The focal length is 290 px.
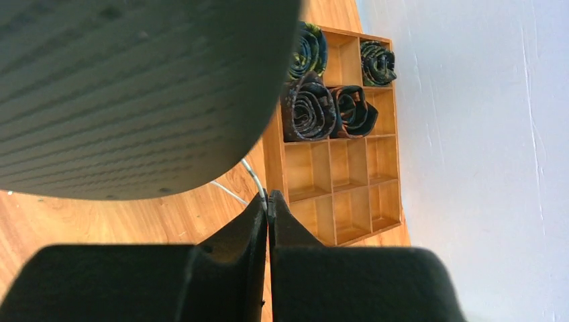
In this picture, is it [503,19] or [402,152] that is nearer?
[503,19]

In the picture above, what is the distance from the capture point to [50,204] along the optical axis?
0.977 feet

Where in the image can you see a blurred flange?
[134,88]

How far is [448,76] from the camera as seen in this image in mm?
467

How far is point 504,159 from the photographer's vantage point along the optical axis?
0.443 meters

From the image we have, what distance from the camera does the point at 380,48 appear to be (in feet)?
1.617

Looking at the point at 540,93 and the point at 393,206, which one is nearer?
the point at 540,93

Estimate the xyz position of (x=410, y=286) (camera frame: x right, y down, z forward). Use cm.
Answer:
(1.4, 1.4, 3.1)

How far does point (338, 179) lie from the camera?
0.514m

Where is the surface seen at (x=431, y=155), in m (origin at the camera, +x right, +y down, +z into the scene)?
(0.279, -0.006, 0.538)

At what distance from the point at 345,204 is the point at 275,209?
16.97 inches

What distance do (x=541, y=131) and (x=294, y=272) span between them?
0.513 metres

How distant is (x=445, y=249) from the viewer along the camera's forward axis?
1.908 ft

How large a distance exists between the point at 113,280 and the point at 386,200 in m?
0.579

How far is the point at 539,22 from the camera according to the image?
36.2cm

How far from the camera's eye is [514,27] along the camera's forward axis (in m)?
0.381

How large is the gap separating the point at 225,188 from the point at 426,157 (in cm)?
38.5

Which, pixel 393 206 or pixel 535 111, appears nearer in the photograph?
pixel 535 111
